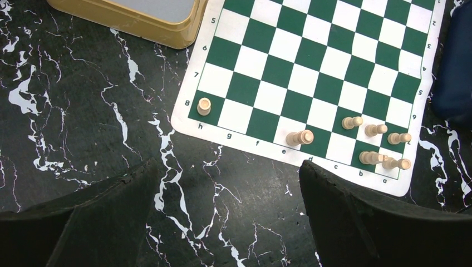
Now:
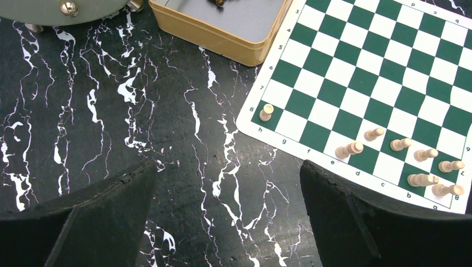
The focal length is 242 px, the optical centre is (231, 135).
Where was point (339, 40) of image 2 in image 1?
[282, 5]
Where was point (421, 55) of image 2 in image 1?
[370, 17]
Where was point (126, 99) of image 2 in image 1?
[24, 110]
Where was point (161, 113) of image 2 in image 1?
[75, 123]
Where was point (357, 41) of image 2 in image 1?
[302, 5]
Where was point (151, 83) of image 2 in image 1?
[54, 85]
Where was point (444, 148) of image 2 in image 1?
[392, 119]
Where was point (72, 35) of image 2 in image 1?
out of view
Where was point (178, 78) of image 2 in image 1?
[90, 74]
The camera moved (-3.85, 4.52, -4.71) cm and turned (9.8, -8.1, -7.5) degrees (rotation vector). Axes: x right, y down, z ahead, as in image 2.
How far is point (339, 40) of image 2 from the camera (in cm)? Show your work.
Same point in image 1: (282, 5)
Lens distortion: small
With the camera's turn undone = (282, 5) rotated by (-9.8, 8.1, 7.5) degrees = (328, 59)
Shift in y = 59 − 40 = 19 px
Pixels from centre = 59 − 135 = -76 px
Depth = (focal length × move down − pixels from centre × move ahead) ÷ shift = (242 × 4.52 − (-76) × (-4.71)) ÷ 19 = (1093.84 − 357.96) ÷ 19 = 735.88 ÷ 19 = 38.7 cm
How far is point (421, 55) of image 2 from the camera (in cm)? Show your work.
Same point in image 1: (370, 17)
Lens distortion: small
With the camera's turn undone = (370, 17) rotated by (-9.8, 8.1, 7.5) degrees = (422, 77)
Shift in y = 77 − 55 = 22 px
Pixels from centre = 77 − 135 = -58 px
Depth = (focal length × move down − pixels from centre × move ahead) ÷ shift = (242 × 4.52 − (-58) × (-4.71)) ÷ 22 = (1093.84 − 273.18) ÷ 22 = 820.66 ÷ 22 = 37.3 cm
